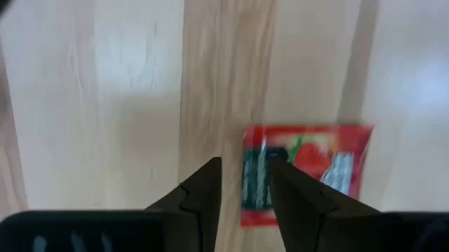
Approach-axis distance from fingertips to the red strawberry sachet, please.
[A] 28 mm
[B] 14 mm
[A] 28 mm
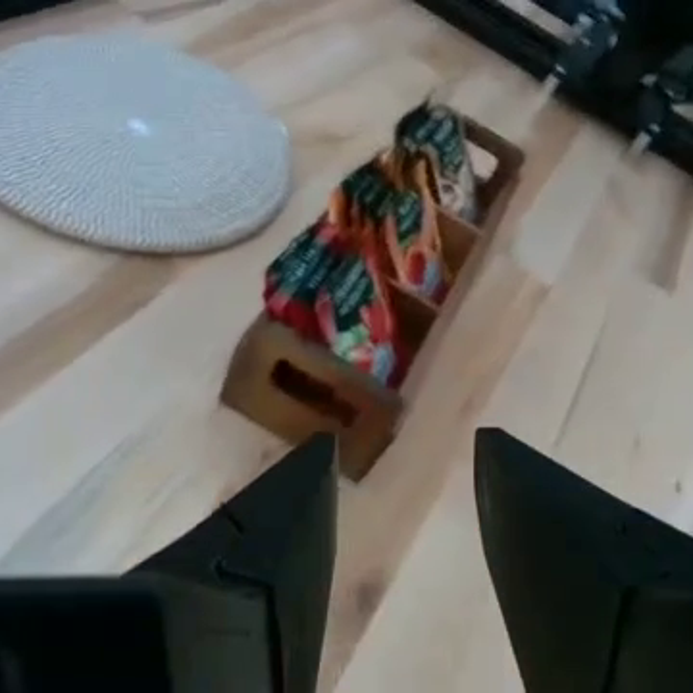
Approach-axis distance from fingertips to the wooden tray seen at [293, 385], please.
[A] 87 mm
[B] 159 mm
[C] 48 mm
[B] 159 mm
